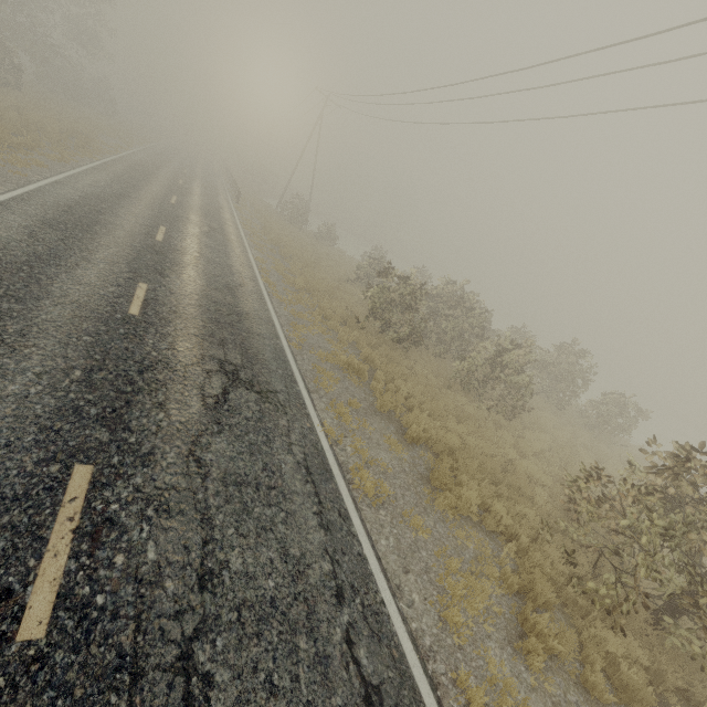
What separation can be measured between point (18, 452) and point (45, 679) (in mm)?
2315

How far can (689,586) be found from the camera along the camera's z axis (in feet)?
19.2

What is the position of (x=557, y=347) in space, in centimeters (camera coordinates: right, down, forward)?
(1089, -32, 1889)

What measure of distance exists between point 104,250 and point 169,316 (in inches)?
132

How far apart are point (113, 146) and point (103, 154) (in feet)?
15.1

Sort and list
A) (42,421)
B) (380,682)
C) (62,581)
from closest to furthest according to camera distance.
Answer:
(62,581) → (380,682) → (42,421)

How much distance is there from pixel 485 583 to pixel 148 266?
417 inches

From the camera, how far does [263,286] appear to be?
1341 cm

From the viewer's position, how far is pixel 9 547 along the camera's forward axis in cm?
313

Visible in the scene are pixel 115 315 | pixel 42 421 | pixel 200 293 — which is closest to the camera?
pixel 42 421

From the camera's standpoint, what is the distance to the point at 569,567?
7309mm

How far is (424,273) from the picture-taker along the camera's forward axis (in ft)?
92.8

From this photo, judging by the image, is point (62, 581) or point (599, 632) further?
point (599, 632)

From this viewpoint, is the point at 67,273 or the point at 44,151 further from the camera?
the point at 44,151

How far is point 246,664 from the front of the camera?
3236 millimetres

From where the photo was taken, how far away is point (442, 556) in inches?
235

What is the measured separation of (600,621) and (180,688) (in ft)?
23.4

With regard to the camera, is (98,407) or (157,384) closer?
(98,407)

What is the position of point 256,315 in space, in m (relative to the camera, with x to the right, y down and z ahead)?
(-2.89, -1.14, 10.57)

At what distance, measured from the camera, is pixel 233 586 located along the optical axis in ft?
12.3

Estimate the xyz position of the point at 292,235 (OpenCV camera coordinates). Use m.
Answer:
(-4.74, -9.09, 27.31)

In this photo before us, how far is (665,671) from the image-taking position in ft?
19.6
